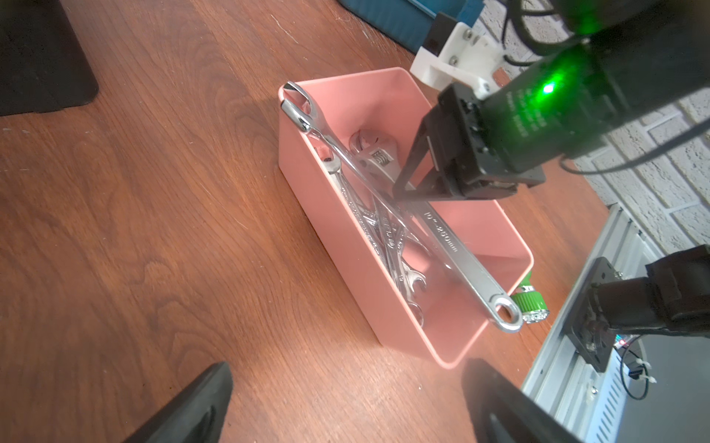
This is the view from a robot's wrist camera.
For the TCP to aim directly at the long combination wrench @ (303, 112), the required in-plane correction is 3.8 cm left and 7.3 cm up.
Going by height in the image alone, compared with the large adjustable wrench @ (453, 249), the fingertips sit lower.
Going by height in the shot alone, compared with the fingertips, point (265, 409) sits lower.
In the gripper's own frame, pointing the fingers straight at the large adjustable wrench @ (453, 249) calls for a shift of 8.7 cm right and 2.5 cm down.
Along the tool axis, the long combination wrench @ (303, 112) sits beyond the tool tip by 15.2 cm.
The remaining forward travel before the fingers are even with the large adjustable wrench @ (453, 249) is 11.8 cm.
